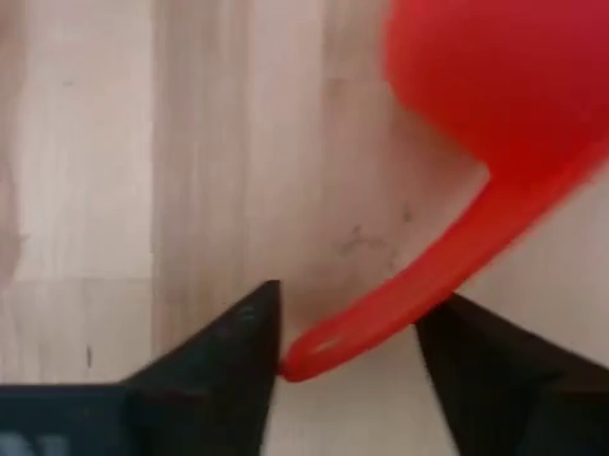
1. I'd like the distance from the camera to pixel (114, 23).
About 111 mm.
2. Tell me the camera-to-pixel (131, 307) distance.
I'd say 110 mm.
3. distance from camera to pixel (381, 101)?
It's 113 mm away.
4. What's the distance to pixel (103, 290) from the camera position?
That's 110 mm.
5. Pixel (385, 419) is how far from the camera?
113 mm from the camera.
